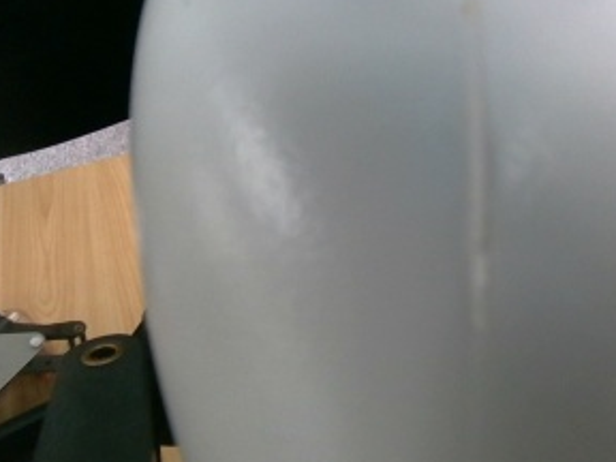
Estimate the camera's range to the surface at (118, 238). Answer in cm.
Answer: 43.8 cm from the camera.
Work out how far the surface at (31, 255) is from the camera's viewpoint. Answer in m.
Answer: The depth is 0.428 m.
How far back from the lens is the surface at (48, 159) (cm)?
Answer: 142.5 cm or so.
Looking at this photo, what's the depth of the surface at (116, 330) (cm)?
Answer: I'd say 37.5 cm.
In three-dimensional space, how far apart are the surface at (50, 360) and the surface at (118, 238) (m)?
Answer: It's about 0.158 m.
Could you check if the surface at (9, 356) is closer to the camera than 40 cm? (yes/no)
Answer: Yes
